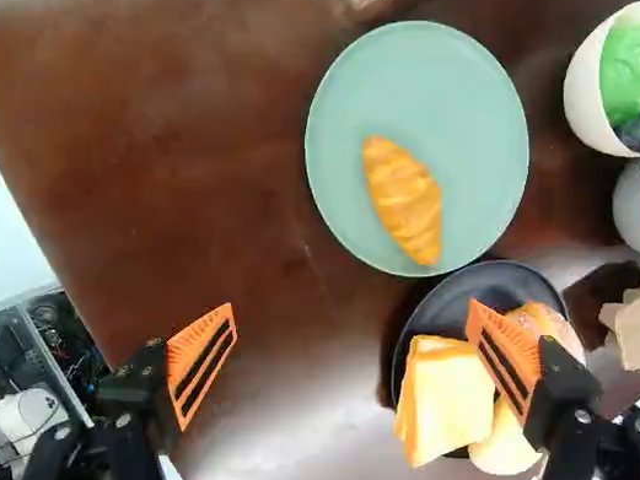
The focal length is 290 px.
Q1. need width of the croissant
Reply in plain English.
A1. The width across the croissant works out to 0.061 metres.

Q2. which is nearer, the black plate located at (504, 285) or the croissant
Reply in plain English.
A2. Of the black plate located at (504, 285) and the croissant, the camera is closer to the croissant.

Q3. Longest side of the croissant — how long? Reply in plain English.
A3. In real life, the croissant is about 0.138 metres long.

